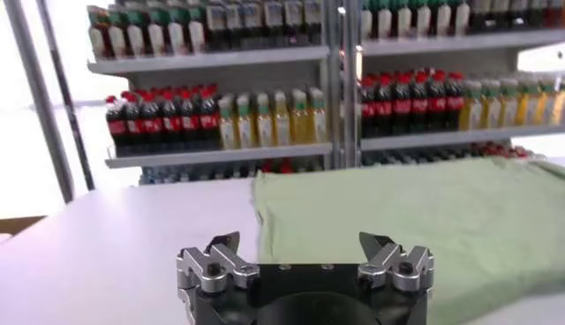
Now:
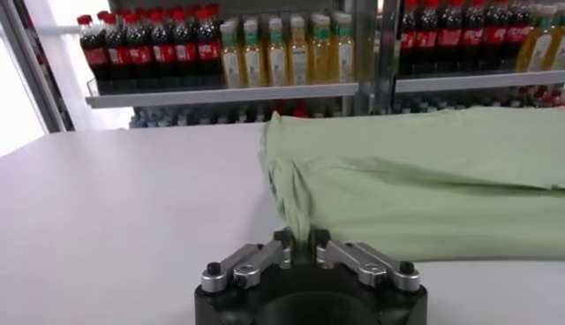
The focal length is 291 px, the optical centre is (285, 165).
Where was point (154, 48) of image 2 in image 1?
[165, 119]
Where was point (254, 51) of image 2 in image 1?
[246, 120]
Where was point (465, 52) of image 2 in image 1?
[416, 117]
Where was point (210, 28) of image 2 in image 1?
[210, 103]
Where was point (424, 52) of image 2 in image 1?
[383, 118]
